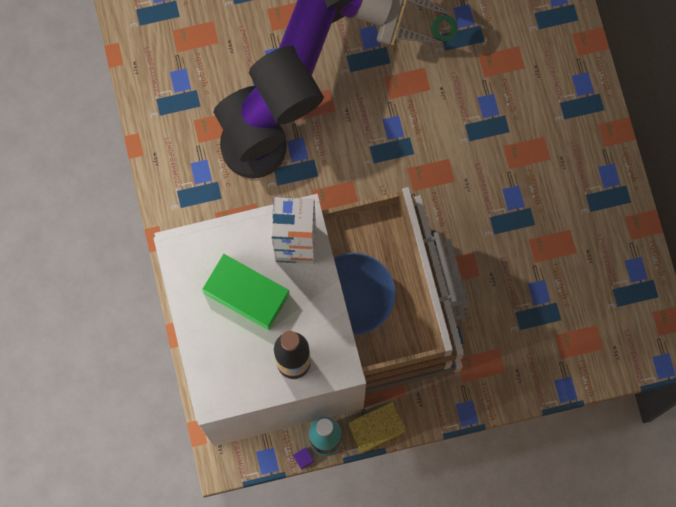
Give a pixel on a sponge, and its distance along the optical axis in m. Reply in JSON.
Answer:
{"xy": [376, 427], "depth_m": 3.144}

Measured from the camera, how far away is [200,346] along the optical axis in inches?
113.28

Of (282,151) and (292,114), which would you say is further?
(282,151)

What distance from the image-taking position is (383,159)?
330.7 centimetres

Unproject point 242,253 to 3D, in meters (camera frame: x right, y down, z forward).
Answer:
(-0.171, -0.001, 2.915)

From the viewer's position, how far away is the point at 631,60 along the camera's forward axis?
3204 mm

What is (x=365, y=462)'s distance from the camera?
3.86 metres

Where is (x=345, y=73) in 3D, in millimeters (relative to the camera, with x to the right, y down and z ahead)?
(15, -370, 3348)

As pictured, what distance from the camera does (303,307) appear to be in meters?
2.89

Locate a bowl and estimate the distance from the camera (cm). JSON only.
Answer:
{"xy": [365, 291], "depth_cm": 297.5}

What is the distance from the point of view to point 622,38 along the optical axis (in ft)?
10.61

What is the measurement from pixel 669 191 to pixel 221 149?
0.89 meters

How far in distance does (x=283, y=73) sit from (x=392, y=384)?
63.8cm

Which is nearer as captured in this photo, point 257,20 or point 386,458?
point 257,20

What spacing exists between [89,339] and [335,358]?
1.21m

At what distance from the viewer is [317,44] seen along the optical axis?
307.7 centimetres

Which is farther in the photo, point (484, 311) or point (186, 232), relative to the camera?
point (484, 311)

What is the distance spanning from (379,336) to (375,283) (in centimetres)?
9.7

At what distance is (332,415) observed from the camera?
10.404 ft
